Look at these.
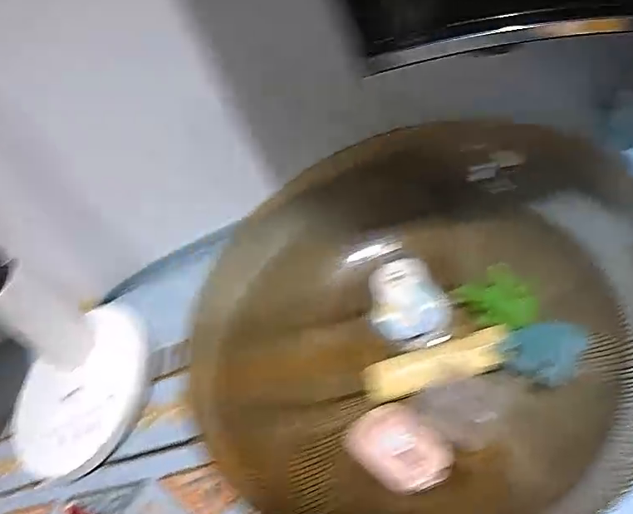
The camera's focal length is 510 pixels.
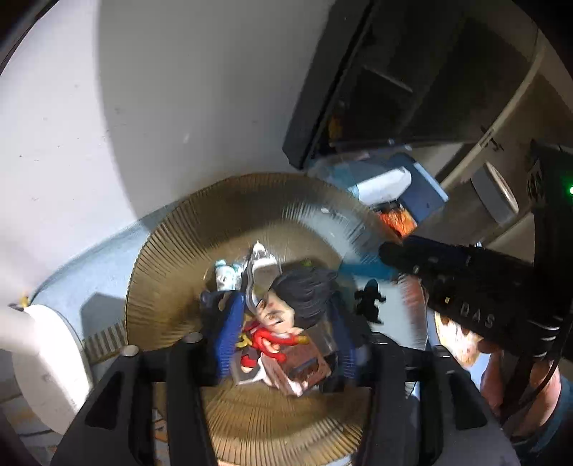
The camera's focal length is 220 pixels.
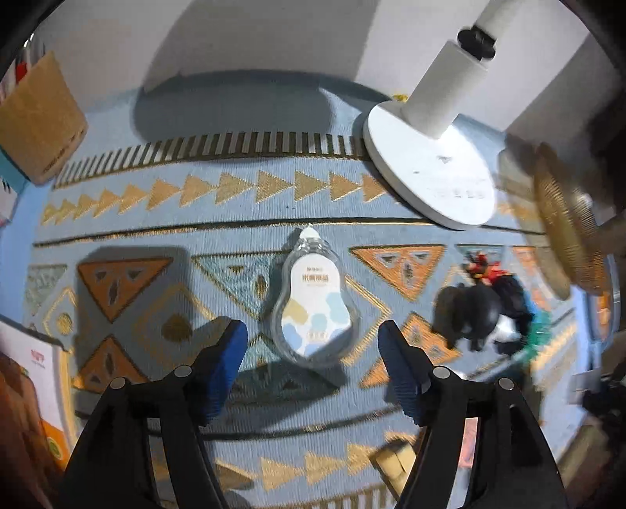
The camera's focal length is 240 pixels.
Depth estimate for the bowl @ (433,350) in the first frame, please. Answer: 272 mm
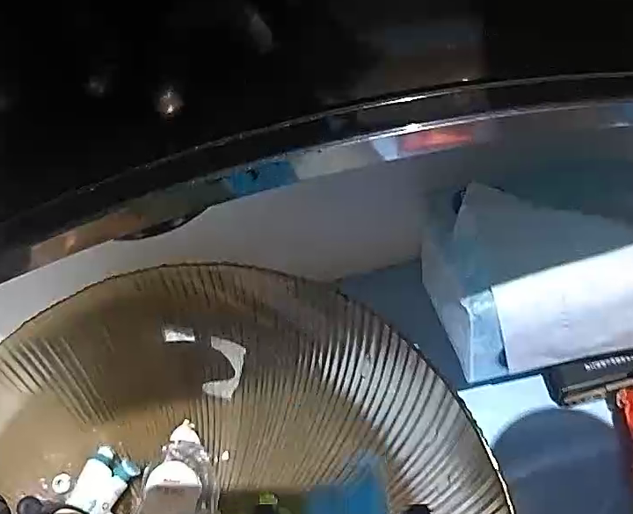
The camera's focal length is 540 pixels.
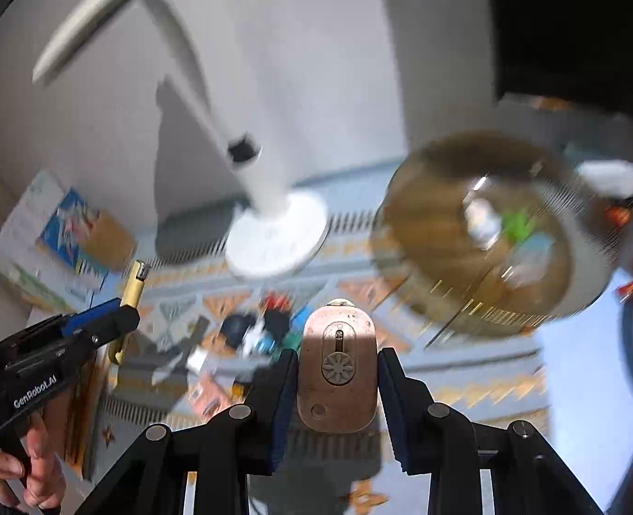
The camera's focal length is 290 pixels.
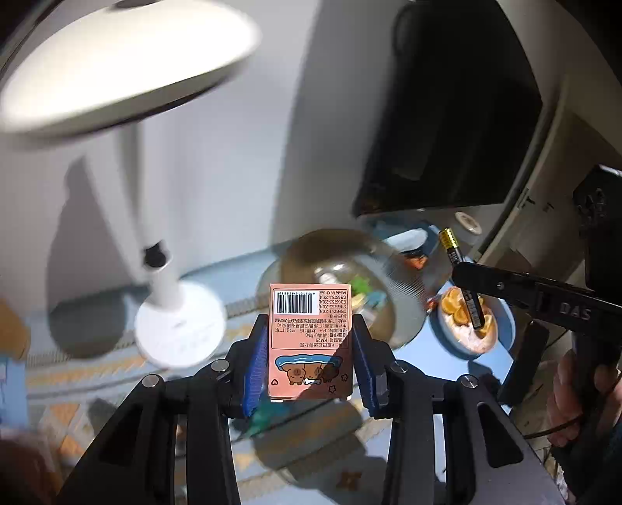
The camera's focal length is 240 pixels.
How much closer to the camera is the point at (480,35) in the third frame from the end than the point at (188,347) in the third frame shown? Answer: 20 mm
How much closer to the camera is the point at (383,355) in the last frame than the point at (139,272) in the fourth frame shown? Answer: 145 mm
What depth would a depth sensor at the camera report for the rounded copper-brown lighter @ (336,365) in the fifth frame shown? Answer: 110 mm
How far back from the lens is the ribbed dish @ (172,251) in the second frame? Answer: 175 mm
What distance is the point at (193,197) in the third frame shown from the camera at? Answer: 147 mm
